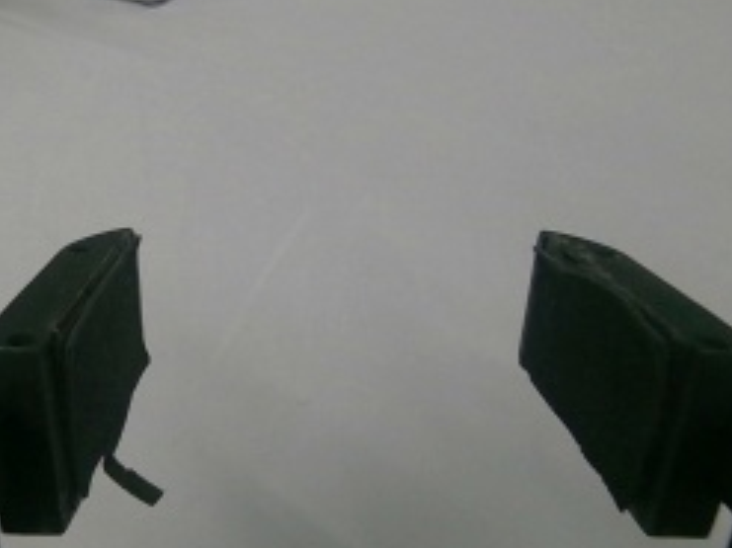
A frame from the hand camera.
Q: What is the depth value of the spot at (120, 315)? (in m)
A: approx. 0.086 metres
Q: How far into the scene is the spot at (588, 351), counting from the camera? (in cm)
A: approx. 9.0 centimetres
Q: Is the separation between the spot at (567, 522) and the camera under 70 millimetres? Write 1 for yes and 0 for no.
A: 0
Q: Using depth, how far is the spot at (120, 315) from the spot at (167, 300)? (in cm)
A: approx. 10.5 centimetres
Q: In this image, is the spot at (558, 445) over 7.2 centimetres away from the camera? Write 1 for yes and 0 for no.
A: 1
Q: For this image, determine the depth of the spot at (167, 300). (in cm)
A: approx. 18.8 centimetres
